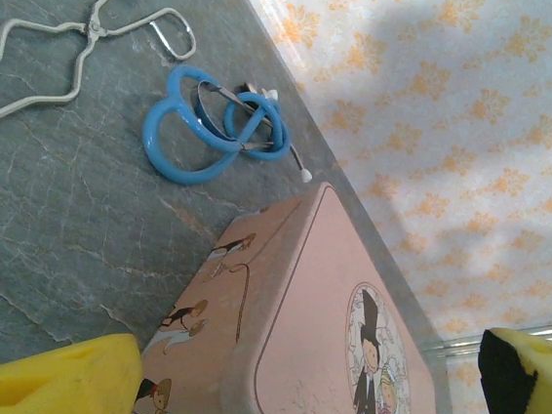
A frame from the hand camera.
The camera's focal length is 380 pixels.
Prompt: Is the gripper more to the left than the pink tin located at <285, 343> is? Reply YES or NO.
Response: NO

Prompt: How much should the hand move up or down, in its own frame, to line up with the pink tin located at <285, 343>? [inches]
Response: down: 2.3 inches

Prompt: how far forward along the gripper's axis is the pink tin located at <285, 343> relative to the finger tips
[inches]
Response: roughly 2.4 inches

